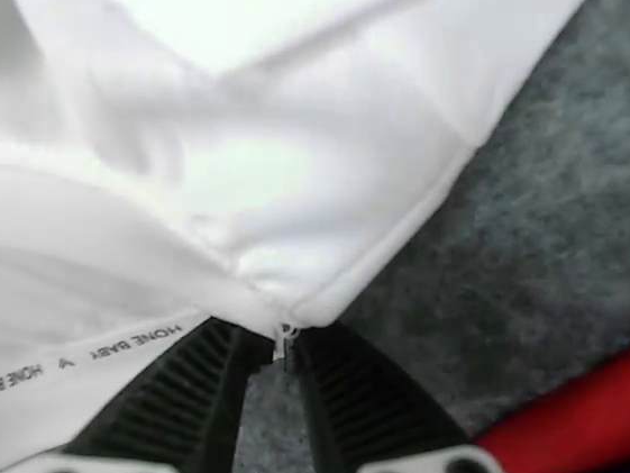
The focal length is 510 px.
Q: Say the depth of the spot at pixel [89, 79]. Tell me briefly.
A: Somewhere near 3.7 inches.
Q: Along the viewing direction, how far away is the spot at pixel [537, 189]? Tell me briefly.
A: I'd say 3.6 inches.
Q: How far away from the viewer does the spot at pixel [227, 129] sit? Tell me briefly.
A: Estimated at 3.7 inches.
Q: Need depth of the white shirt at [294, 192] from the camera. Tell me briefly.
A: Roughly 3.8 inches.
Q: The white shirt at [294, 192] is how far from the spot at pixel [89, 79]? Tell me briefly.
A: Just about 1.7 inches.
